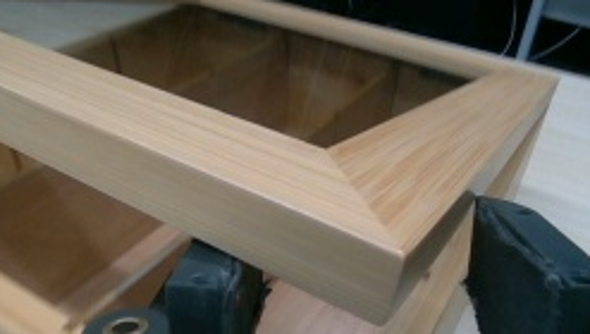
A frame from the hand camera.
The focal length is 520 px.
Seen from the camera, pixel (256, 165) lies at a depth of 8.6 cm.
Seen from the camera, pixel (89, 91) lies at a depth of 10.6 cm.
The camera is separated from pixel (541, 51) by 205.6 cm.
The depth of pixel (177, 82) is 33.6 cm.
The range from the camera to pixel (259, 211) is 7.9 cm.
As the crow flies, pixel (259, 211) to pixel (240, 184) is 0.5 cm.
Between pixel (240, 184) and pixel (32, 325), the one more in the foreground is pixel (240, 184).
